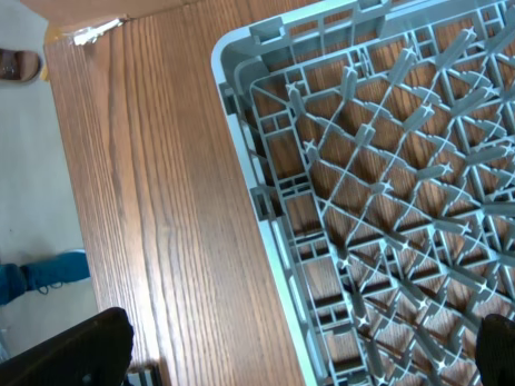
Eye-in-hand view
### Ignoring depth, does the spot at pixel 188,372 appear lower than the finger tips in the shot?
Yes

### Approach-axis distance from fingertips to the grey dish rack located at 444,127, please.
Around 30.7 cm

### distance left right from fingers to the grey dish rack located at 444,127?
Right: 14.6 cm

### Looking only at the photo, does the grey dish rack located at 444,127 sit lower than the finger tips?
No

